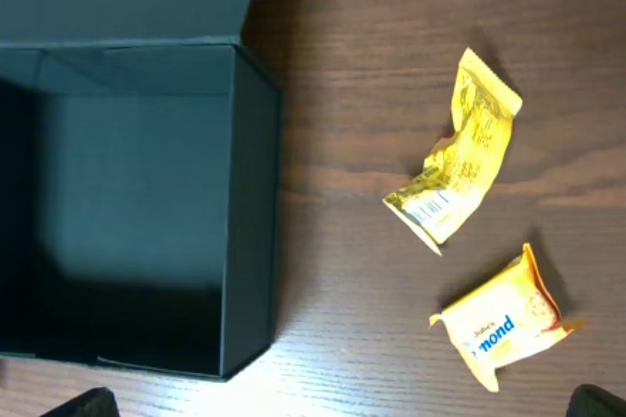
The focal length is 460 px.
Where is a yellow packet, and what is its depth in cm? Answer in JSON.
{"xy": [440, 197], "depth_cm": 26.4}
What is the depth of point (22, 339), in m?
0.300
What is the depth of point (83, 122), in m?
0.341
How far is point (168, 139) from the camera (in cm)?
33.1
